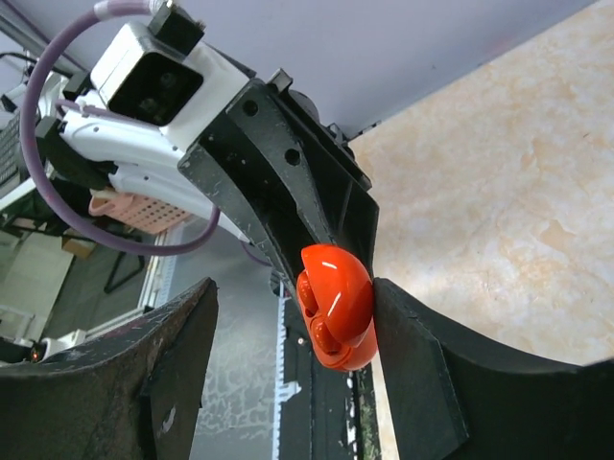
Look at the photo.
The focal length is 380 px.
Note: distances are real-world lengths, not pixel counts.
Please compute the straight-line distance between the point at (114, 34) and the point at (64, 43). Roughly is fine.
49 centimetres
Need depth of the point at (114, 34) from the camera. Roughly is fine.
61 centimetres
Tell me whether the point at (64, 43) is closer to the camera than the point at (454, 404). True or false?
false
